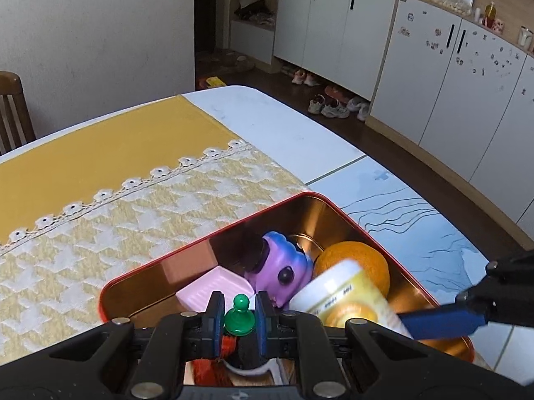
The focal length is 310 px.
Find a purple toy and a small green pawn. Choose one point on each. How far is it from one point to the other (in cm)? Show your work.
Purple toy: pixel (277, 267), depth ≈ 20.0 cm
Small green pawn: pixel (240, 320), depth ≈ 14.4 cm
Gap across the image ≈ 3.0 cm
Depth gap = 20.0 - 14.4 = 5.6 cm
Total distance = sqrt(gap across the image^2 + depth gap^2) = sqrt(3.0^2 + 5.6^2) = 6.4 cm
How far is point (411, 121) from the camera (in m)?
1.651
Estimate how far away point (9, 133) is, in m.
0.772
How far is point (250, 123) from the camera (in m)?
0.431
